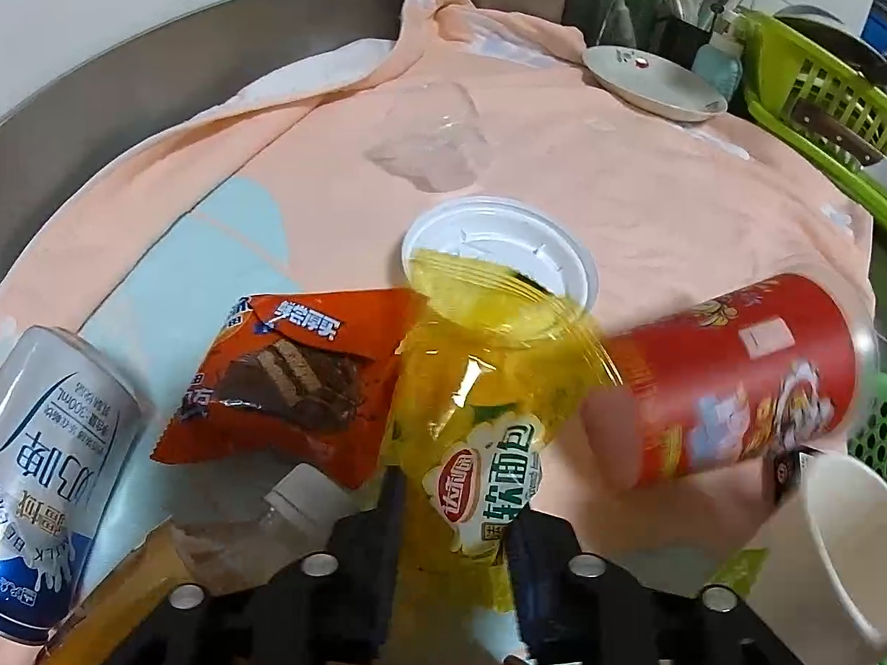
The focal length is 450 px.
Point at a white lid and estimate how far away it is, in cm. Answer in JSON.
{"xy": [522, 241], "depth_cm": 23.1}
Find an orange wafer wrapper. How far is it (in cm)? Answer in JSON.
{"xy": [284, 385], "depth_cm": 13.7}
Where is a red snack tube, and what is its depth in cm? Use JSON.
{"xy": [724, 392], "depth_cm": 13.0}
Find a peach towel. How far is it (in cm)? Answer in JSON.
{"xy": [631, 190], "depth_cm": 28.7}
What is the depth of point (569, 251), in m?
0.22
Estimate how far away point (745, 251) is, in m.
0.27
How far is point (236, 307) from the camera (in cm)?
15.7
